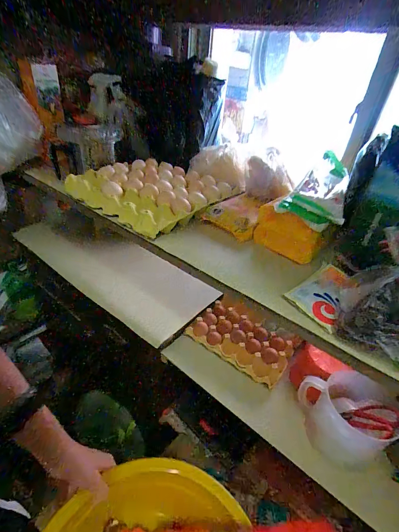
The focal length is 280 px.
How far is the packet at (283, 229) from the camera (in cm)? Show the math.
Endpoints: (257, 216), (318, 250)
Actual size ≈ 12.3 cm
Size in the image = √((318 - 257)² + (250 - 216)²) = 70 px
Depth = focal length · actual size / size in the image = 280 · 12.3 / 70 = 49.2 cm
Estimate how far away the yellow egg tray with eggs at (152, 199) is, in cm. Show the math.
Endpoints: (64, 183), (240, 191)
Actual size ≈ 40.5 cm
Size in the image = √((240 - 64)² + (191 - 183)²) = 176 px
Depth = focal length · actual size / size in the image = 280 · 40.5 / 176 = 64.4 cm
